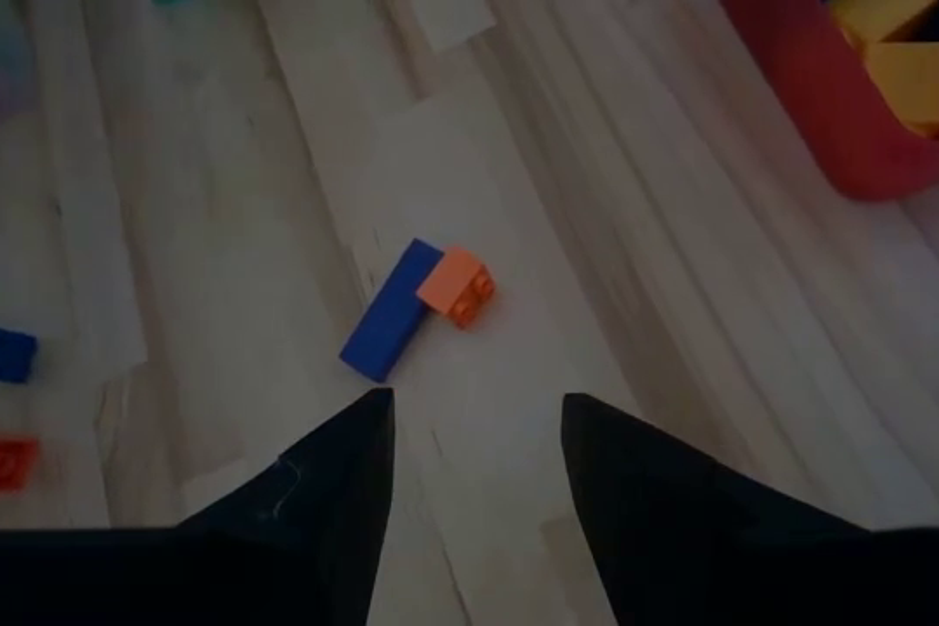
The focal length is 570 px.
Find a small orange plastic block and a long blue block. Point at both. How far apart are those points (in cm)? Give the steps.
Small orange plastic block: at (458, 287), depth ≈ 26.8 cm
Long blue block: at (397, 312), depth ≈ 29.0 cm
Offset across the image ≈ 3.2 cm
Depth offset = 29.0 - 26.8 = 2.2 cm
Distance = √(offset across the image² + depth offset²) = √(3.2² + 2.2²) = 3.9 cm
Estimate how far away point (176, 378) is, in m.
0.34
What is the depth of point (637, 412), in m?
0.26
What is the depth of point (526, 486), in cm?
26.9
